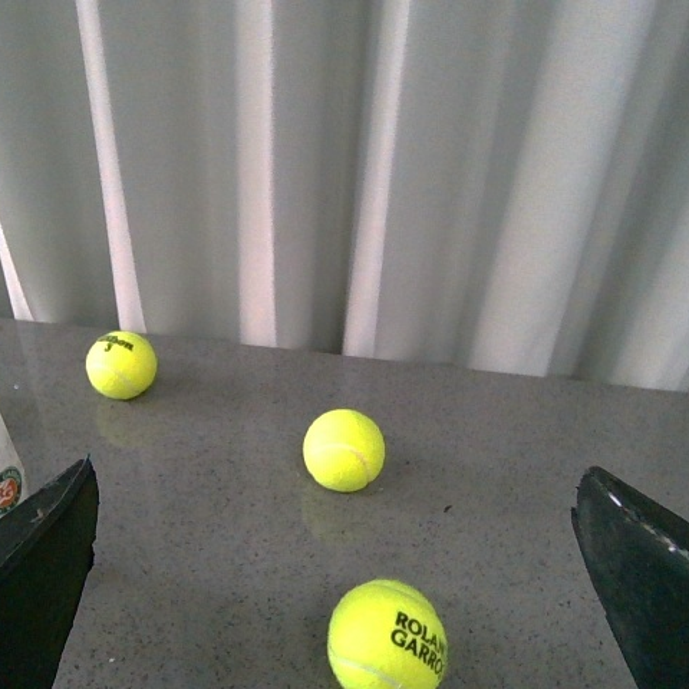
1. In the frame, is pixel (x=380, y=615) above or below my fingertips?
Pixel (x=380, y=615) appears below the fingertips in the frame.
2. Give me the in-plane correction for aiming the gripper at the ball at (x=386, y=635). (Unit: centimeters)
The move is 4.8 cm right and 20.9 cm down.
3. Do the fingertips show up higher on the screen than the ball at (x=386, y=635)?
Yes.
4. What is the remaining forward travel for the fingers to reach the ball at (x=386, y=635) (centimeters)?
Estimated 10.9 cm.
